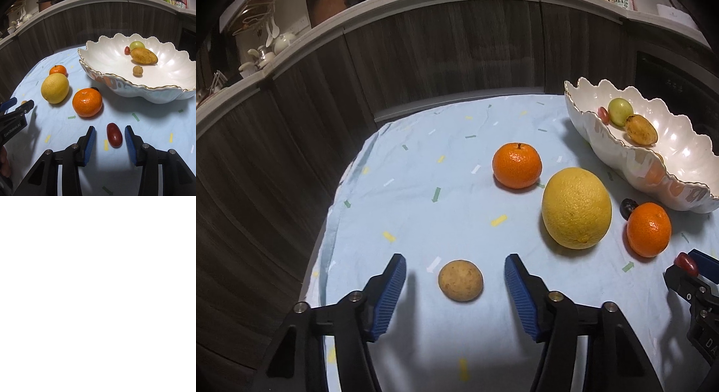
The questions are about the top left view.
* **width of the dark red oval fruit at (x=114, y=137) in scene:** 2 cm
* **the dark red oval fruit at (x=114, y=137) camera range:** 11 cm
